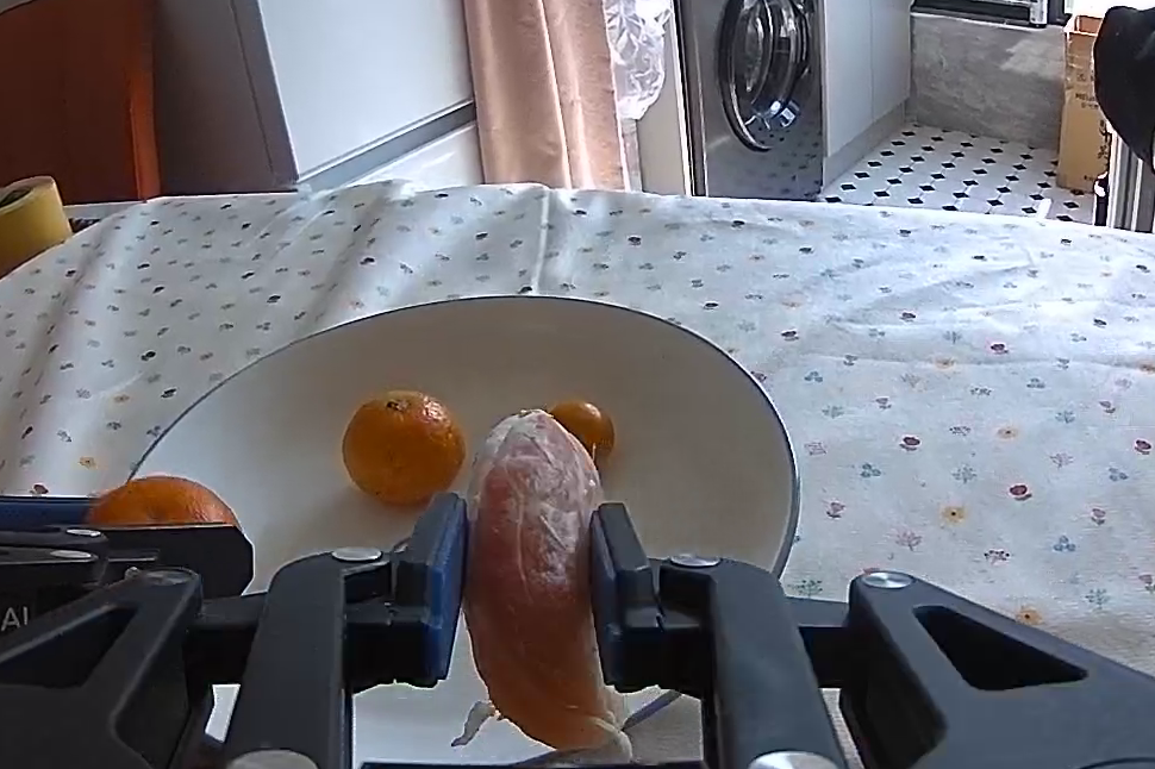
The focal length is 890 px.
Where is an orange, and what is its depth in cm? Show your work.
Location: (405, 450)
Opposite edges: (378, 498), (429, 396)
Size in the image = sqrt((429 - 378)**2 + (498 - 396)**2) = 114 px
Physical size ~ 3.8 cm
Distance = focal length * physical size / size in the image = 890 * 3.8 / 114 = 29.7 cm
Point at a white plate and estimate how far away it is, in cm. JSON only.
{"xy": [703, 476], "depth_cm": 26.1}
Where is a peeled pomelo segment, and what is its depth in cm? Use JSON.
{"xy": [538, 482], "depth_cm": 13.3}
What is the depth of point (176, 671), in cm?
7.8
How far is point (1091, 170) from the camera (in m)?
2.03
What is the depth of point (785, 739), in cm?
6.0
